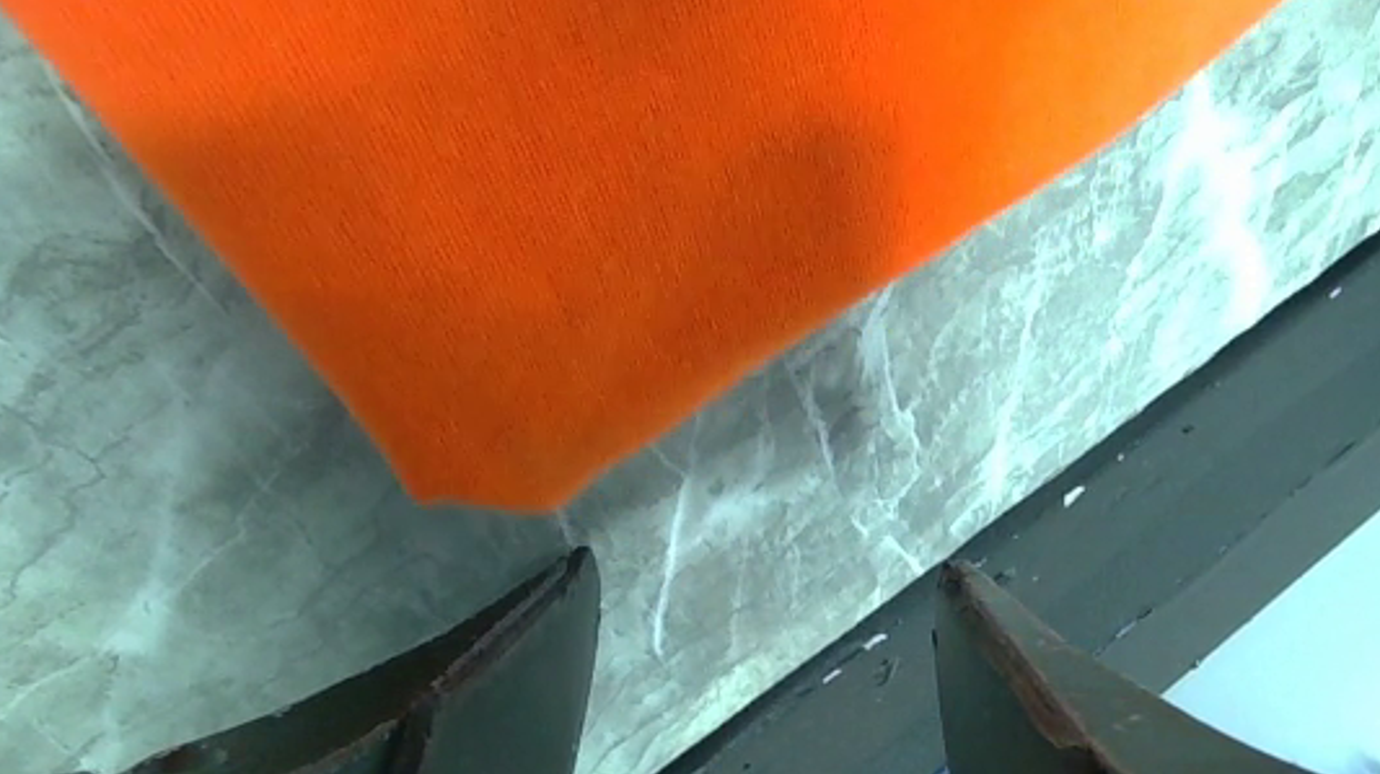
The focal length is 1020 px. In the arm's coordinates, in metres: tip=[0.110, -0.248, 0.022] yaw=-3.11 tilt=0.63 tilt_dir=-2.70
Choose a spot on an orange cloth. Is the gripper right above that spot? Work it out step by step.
Orange cloth: at (550, 117)
Spot straight below the gripper: (708, 519)
Error right in the picture ≈ -0.022 m
Error up in the picture ≈ 0.072 m
Picture right, in the arm's axes = (cos(yaw), sin(yaw)) = (cos(-3.11), sin(-3.11)) = (-1.000, -0.032)
Picture up, in the arm's axes = (-sin(yaw), cos(yaw)) = (0.032, -1.000)
Move = error right × picture right + error up × picture up = -0.022 × (-1.000, -0.032) + 0.072 × (0.032, -1.000) = (0.024, -0.071) m
Target = tip + move = (0.110, -0.248) + (0.024, -0.071) = (0.134, -0.319) m
Distance to move = √(0.024² + (-0.071)²) = 0.075 m
Lined up (within 0.02 m)? 0.075 ≥ 0.02, so no
